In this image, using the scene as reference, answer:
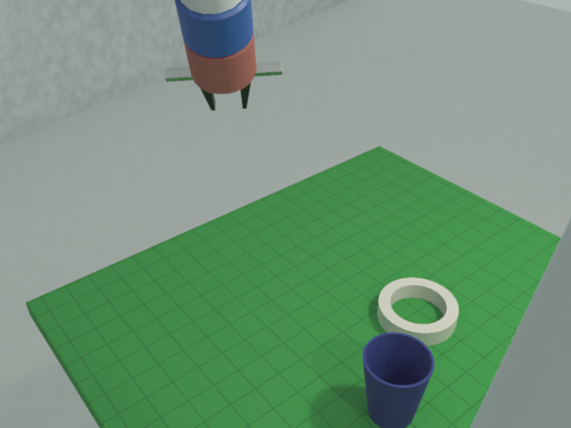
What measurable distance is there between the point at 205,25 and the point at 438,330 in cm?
48.1

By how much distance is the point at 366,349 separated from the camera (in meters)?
0.64

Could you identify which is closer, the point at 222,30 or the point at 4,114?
the point at 222,30

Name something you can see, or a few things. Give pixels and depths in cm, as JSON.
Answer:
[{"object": "cup", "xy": [397, 368], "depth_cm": 68.2}]

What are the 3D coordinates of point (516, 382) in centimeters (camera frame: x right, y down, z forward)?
(8.2, 6.0, 20.8)

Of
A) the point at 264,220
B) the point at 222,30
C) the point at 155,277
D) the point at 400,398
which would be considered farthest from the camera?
the point at 264,220

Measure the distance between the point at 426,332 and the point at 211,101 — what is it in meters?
0.40

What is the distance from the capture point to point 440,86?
363.2cm

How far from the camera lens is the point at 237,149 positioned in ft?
9.88

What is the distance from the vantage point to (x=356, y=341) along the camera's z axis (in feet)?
2.52

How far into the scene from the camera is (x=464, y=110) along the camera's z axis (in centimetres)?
335.7

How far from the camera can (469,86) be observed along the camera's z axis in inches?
143.22

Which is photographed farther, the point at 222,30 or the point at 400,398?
the point at 400,398

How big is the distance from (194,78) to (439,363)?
0.46 meters

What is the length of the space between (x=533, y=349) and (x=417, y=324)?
0.58m

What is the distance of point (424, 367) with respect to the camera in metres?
0.65

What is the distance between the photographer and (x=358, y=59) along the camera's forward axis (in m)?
4.04

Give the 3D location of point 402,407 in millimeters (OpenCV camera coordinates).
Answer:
(126, 207, 625)
